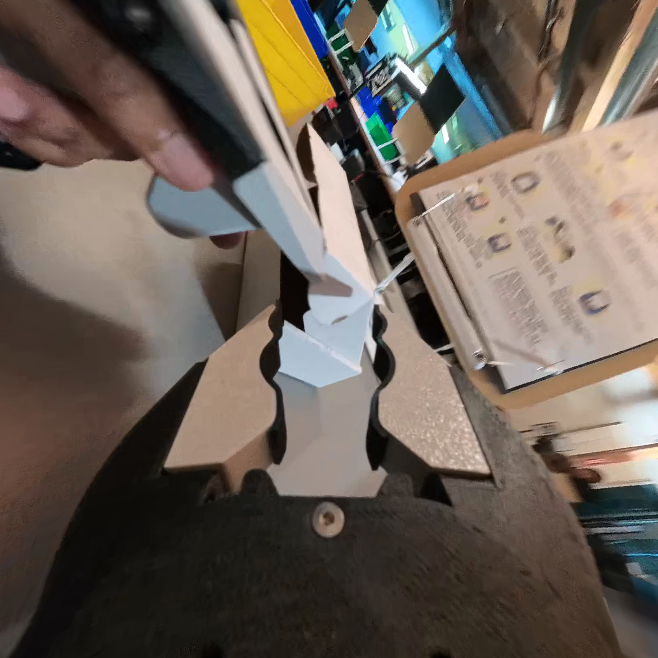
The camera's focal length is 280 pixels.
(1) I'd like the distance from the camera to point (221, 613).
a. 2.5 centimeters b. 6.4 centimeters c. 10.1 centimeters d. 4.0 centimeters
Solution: d
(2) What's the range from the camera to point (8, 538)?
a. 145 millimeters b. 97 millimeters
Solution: b
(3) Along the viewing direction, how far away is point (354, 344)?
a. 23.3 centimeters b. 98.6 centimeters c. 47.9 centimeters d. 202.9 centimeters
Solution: a
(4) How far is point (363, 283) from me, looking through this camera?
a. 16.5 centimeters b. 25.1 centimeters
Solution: a
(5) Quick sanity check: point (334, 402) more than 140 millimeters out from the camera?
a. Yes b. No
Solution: a
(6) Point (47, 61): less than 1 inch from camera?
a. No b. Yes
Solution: a
